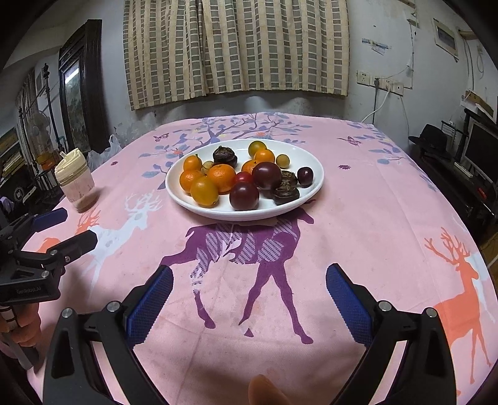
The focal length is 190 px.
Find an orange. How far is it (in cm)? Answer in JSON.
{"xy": [187, 178], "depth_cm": 27.0}
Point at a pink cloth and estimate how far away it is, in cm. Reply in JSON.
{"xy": [260, 311], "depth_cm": 15.6}
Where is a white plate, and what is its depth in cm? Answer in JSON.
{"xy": [301, 158], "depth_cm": 34.0}
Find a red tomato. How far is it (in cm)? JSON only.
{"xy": [242, 176], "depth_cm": 26.6}
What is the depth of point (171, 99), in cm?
93.3
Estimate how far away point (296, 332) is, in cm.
13.5
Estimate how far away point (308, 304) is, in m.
0.155
